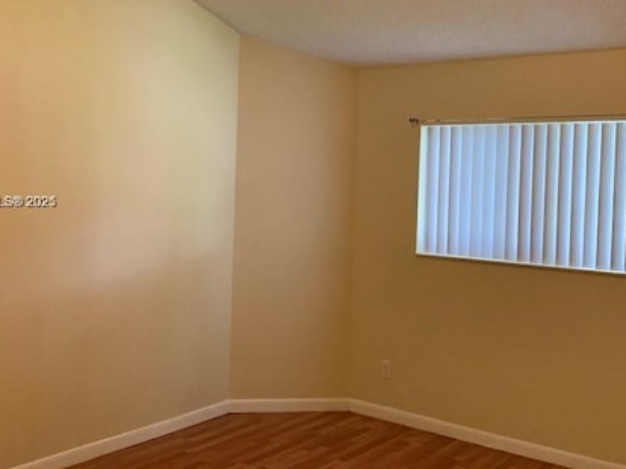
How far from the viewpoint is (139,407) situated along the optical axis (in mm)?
4026

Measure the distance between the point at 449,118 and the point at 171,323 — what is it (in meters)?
2.14

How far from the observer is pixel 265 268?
4.57m

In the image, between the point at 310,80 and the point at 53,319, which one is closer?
the point at 53,319

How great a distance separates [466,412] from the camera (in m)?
4.26

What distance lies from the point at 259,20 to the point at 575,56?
1.86 metres

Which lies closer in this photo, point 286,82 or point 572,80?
point 572,80

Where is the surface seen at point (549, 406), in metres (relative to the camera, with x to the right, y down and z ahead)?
(1.37, 0.99, 3.92)

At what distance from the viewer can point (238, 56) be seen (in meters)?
4.40

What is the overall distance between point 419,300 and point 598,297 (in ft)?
3.79

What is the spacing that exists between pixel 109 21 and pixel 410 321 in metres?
2.59

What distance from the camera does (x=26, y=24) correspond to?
3.28 m

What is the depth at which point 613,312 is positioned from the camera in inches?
144

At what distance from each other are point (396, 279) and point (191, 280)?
1.36 metres

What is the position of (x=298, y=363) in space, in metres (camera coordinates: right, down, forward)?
(-0.09, 0.88, 4.68)

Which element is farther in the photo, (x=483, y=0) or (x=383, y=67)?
(x=383, y=67)

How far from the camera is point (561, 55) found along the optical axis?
12.5ft

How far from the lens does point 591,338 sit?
375 centimetres

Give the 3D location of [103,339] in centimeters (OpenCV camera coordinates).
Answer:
(-113, 57, 378)

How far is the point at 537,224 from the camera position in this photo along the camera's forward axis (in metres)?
3.96

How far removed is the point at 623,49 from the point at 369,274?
215 cm
